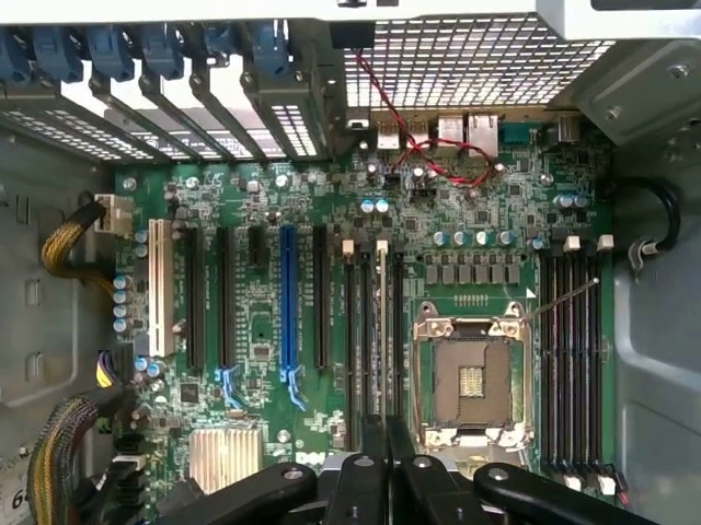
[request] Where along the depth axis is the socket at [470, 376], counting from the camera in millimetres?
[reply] Somewhere near 276 mm.
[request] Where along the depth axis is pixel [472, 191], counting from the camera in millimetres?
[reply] Somewhere near 266 mm.
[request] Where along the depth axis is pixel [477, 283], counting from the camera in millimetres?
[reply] Somewhere near 275 mm.
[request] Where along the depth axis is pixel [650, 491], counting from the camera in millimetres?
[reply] Somewhere near 243 mm.
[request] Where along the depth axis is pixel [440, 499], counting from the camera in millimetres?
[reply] Somewhere near 80 mm.
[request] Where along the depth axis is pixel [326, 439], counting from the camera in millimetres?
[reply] Somewhere near 279 mm.
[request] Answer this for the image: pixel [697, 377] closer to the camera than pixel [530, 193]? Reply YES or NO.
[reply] YES
